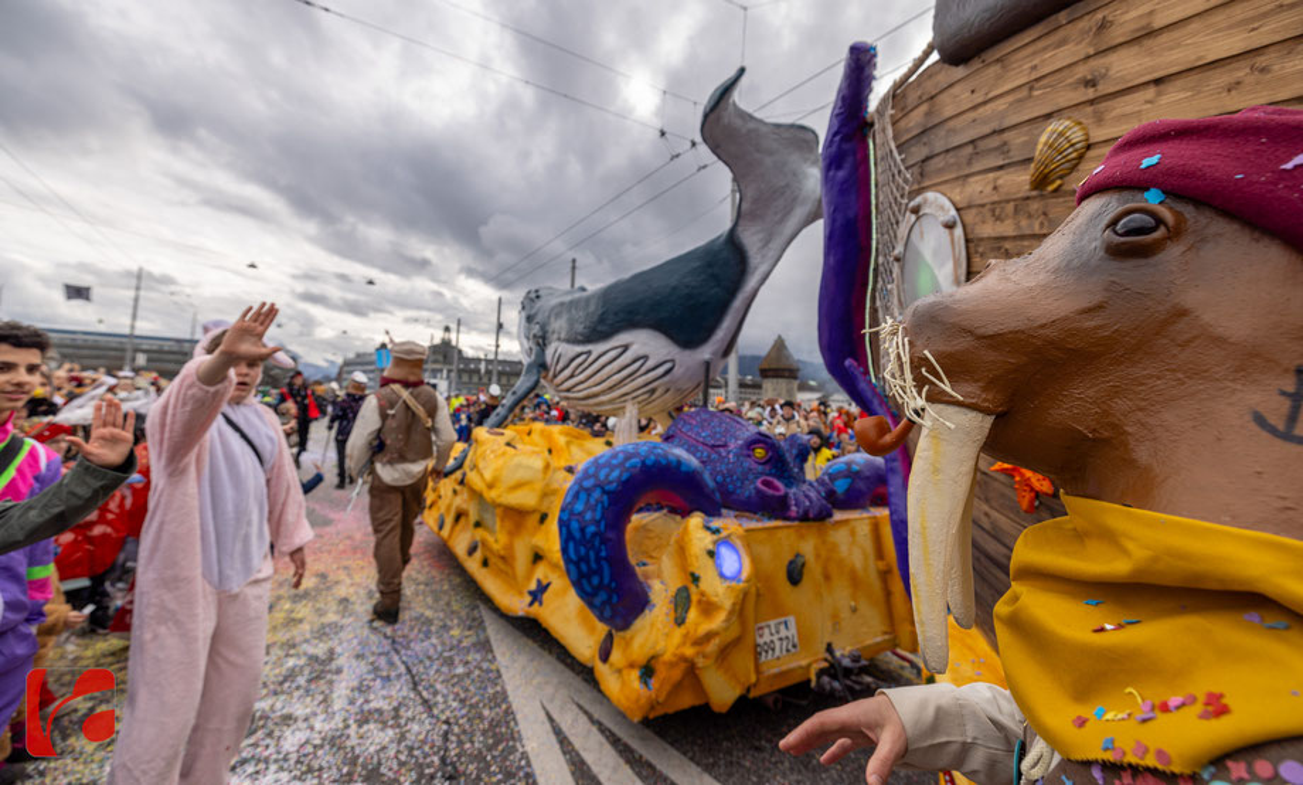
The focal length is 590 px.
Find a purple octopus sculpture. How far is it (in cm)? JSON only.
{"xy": [687, 486], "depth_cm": 262.6}
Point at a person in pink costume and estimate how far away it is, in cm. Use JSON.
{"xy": [207, 563], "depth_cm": 199.9}
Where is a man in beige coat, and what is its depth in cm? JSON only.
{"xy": [398, 462], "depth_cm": 357.8}
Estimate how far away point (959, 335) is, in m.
1.111
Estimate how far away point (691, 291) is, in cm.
353.5
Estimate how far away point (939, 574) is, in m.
1.169
